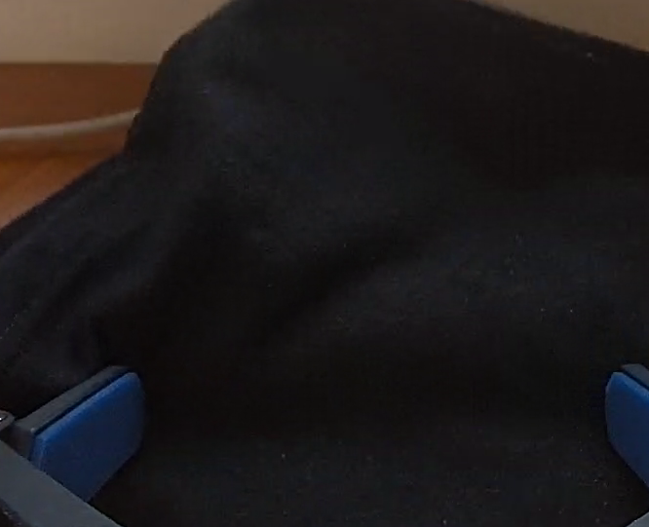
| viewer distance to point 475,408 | 146 mm. |
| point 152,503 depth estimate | 140 mm. |
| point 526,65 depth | 173 mm. |
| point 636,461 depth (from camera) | 125 mm. |
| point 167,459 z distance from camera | 147 mm. |
